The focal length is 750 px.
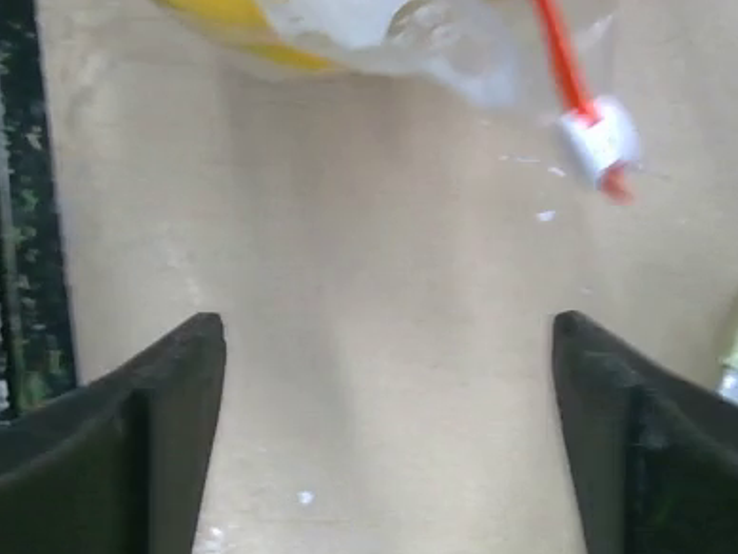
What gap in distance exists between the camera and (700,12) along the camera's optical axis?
34.3 cm

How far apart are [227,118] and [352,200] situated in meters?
0.078

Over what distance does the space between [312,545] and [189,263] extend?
141 millimetres

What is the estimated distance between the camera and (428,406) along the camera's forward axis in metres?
0.330

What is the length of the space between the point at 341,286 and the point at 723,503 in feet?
0.918

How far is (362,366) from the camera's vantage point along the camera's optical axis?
338 millimetres

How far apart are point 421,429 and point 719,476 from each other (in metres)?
0.261

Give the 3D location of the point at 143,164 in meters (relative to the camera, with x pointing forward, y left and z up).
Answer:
(0.374, 0.112, 0.056)

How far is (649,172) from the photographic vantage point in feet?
1.092

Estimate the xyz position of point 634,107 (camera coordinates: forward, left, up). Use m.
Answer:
(0.339, -0.123, 0.079)

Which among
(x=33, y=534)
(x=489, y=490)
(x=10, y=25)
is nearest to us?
(x=33, y=534)

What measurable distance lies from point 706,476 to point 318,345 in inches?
10.80

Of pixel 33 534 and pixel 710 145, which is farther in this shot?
pixel 710 145

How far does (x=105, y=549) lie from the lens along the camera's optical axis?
89 millimetres

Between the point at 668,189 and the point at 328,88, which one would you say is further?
the point at 328,88

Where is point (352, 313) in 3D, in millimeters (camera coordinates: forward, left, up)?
(343, 7, -16)

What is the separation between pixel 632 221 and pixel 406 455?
144 mm

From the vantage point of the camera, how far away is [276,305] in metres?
0.349

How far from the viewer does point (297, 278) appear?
350 mm

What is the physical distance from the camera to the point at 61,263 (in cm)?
37.3

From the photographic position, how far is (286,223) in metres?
0.356

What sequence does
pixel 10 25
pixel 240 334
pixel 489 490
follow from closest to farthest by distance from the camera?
pixel 489 490, pixel 240 334, pixel 10 25
